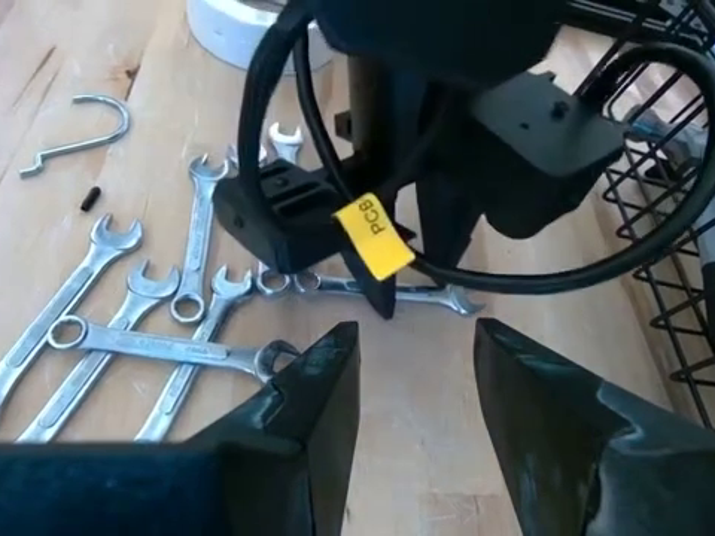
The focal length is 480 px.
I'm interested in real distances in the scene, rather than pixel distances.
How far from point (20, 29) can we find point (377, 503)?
1.186ft

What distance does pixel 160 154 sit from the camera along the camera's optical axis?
0.940 ft

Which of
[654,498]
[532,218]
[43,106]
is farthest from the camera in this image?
[43,106]

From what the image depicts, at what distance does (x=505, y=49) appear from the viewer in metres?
0.107

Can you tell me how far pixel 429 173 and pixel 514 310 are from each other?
0.124 metres

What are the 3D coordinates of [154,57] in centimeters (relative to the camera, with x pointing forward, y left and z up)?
(33.0, 13.9, 14.5)

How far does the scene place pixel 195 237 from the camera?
259 millimetres

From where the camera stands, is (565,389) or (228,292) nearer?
(565,389)

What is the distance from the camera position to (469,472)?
229mm

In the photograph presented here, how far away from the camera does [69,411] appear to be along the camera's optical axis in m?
0.201

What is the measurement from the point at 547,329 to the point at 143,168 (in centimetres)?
25.4

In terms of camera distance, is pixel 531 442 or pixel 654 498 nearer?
pixel 654 498

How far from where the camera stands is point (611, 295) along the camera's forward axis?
311mm

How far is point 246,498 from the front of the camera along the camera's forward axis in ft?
0.135

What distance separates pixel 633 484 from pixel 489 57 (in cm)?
9.1

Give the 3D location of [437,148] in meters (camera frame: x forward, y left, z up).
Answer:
(0.188, -0.031, 0.047)

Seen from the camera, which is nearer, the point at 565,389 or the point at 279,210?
the point at 565,389

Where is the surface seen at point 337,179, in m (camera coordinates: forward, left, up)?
(0.190, 0.008, 0.035)

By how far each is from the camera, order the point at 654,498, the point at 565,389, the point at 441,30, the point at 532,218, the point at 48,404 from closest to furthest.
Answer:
the point at 654,498 < the point at 565,389 < the point at 441,30 < the point at 532,218 < the point at 48,404

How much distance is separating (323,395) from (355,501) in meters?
0.163

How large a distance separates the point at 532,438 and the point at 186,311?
19.7cm

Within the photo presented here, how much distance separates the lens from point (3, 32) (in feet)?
1.016

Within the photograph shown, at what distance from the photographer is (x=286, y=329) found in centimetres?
24.6
